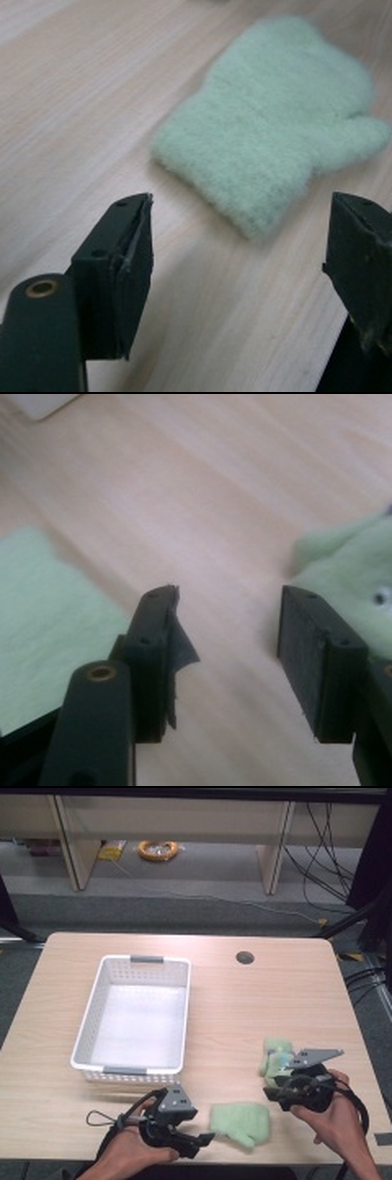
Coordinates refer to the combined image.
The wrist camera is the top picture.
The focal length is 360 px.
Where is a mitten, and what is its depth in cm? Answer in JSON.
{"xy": [271, 133], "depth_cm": 14.5}
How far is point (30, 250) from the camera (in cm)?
12.5
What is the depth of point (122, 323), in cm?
7.3
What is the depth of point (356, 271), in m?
0.086
